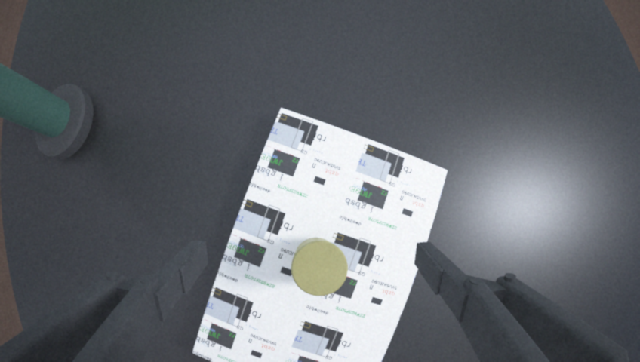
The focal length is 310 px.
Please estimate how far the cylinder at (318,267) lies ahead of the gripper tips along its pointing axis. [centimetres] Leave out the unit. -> 5.6
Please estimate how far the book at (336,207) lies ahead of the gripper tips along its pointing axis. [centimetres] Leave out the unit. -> 12.8
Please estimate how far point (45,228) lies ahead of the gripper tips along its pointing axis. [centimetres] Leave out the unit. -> 13.0
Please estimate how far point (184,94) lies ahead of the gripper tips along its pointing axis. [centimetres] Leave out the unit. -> 18.3
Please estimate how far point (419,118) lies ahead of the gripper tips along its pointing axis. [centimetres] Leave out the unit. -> 18.1
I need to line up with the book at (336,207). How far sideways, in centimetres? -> 2.1 right
